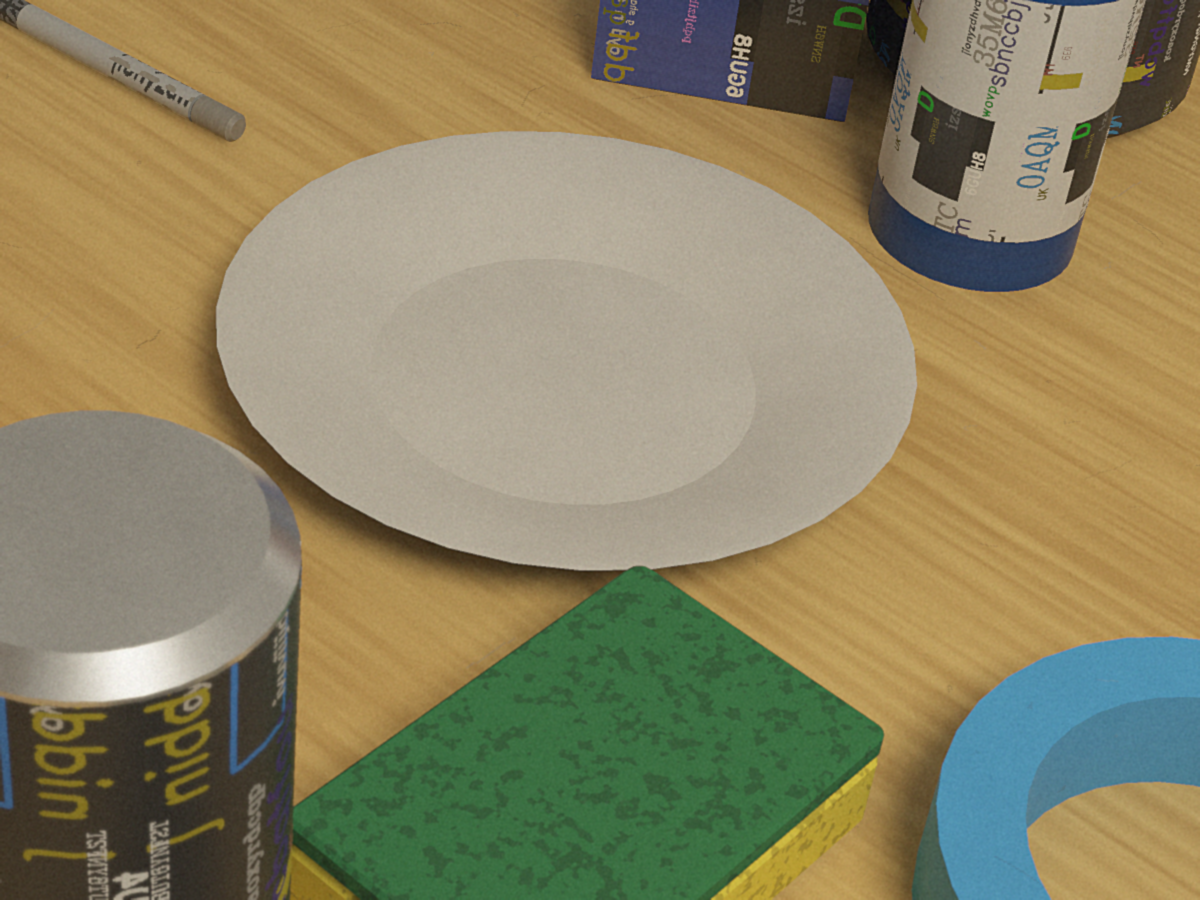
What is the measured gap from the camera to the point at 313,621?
0.492 metres

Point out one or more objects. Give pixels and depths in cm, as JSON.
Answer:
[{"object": "plate", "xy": [566, 350], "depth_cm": 55.9}]

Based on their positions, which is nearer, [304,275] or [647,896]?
[647,896]

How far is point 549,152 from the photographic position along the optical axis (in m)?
0.597

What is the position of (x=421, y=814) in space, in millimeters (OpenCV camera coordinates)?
(-30, 62, 425)

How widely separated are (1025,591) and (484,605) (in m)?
0.114

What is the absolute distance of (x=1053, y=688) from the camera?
465 mm

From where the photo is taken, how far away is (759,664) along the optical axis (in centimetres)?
46.0

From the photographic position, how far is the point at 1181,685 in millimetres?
469

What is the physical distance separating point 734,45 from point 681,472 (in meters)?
0.154

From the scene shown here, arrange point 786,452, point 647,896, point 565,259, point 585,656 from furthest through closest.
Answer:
point 565,259, point 786,452, point 585,656, point 647,896

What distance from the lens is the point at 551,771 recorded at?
0.435 m

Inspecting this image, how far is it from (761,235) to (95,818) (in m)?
0.308

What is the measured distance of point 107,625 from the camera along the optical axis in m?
0.300

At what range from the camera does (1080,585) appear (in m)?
0.523

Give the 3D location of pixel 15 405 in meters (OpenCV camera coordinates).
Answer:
(-0.125, -0.010, 0.531)

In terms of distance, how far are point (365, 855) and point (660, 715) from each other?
63 millimetres

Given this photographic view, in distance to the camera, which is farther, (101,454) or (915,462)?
(915,462)
